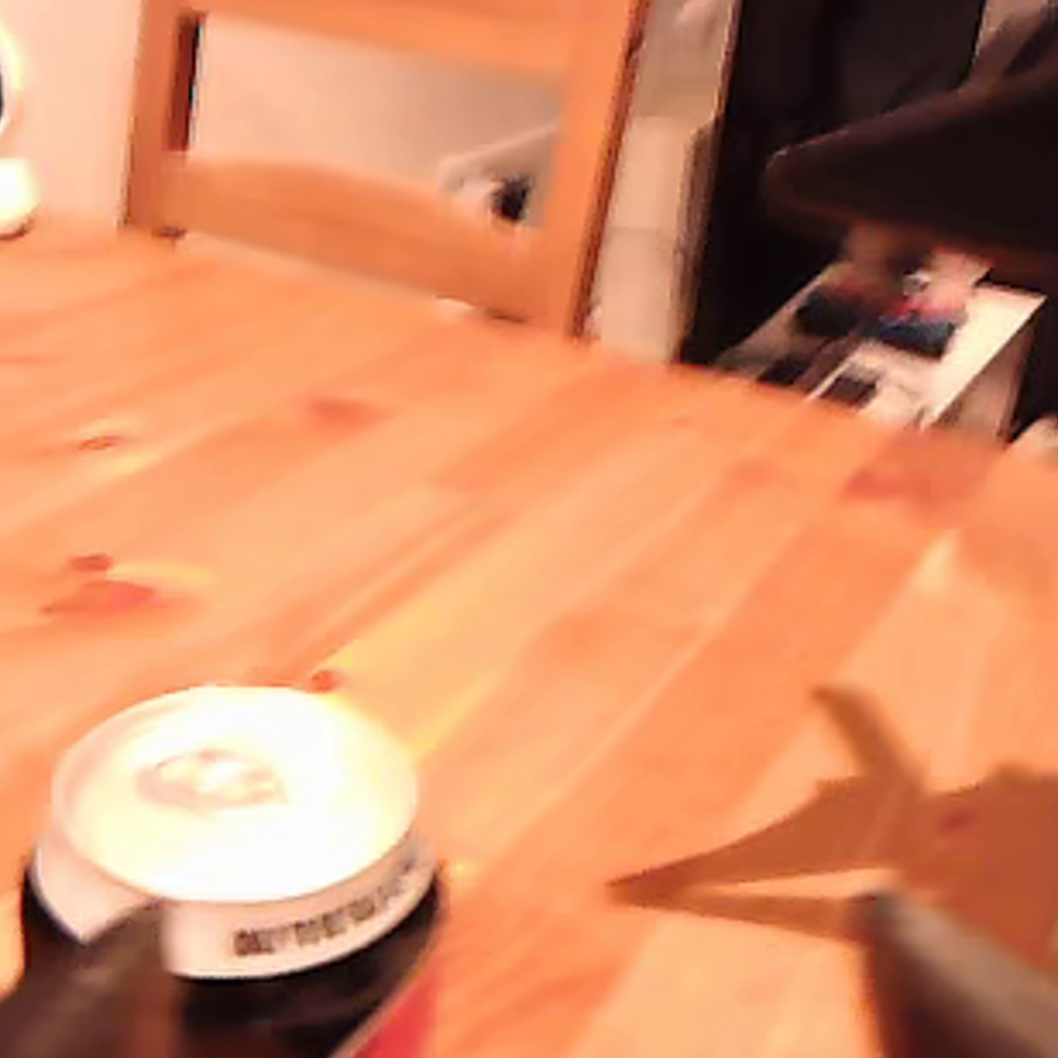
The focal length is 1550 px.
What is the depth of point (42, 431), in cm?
63.9
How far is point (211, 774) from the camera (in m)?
0.240
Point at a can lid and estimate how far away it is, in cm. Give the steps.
Location: (249, 808)
Endpoints: (46, 833), (410, 833)
Apparent span = 410 - 46 = 364 px
Actual span ≈ 5.3 cm
Depth = focal length × actual span / apparent span = 1550 × 5.3 / 364 = 22.6 cm
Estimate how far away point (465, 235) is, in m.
0.905
